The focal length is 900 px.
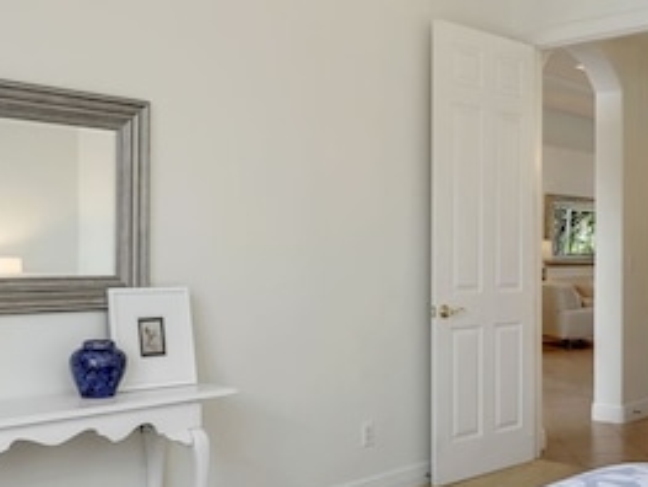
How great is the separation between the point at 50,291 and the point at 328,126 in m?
1.44

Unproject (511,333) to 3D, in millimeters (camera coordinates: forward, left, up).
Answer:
(4831, -1019, -486)

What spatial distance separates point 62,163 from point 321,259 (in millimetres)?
1233

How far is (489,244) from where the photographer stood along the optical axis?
4.71 meters

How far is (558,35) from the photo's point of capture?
4.82 metres

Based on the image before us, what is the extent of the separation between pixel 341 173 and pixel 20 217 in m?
1.46

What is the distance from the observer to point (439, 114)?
4.44 meters

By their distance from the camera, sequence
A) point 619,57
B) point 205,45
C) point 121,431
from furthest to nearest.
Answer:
point 619,57, point 205,45, point 121,431

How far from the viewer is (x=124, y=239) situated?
3.45 meters

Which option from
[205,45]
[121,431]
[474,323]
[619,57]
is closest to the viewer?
[121,431]

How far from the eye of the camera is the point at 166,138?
3.58 m

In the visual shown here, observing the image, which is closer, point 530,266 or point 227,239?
point 227,239

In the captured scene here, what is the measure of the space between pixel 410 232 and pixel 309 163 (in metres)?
0.72

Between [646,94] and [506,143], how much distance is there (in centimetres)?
194

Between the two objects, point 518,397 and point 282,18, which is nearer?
point 282,18

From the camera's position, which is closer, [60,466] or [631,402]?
[60,466]

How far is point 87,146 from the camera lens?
133 inches

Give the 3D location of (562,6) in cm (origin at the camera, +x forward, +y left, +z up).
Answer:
(479, -131, 131)

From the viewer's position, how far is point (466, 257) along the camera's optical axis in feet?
15.1

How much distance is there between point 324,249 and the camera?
162 inches

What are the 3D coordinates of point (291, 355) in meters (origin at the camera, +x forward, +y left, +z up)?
(4.00, 0.12, -0.48)

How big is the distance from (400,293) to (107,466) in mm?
1589

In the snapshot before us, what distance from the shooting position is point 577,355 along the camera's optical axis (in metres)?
9.86
